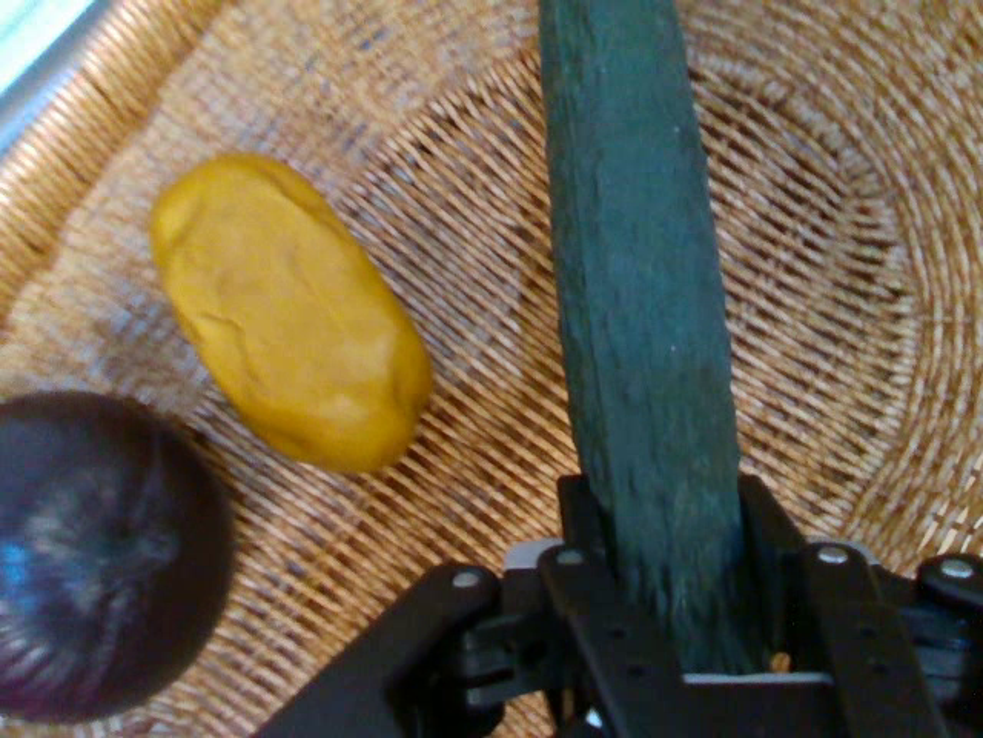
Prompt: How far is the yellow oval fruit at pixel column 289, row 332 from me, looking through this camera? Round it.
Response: 0.23 m.

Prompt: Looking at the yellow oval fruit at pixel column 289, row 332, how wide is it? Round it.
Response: 0.05 m.

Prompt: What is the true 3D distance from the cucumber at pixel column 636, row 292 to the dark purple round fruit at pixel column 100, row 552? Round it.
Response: 0.14 m.

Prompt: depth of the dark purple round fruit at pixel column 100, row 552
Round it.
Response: 0.21 m.

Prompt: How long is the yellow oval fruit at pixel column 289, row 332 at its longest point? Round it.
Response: 0.09 m.

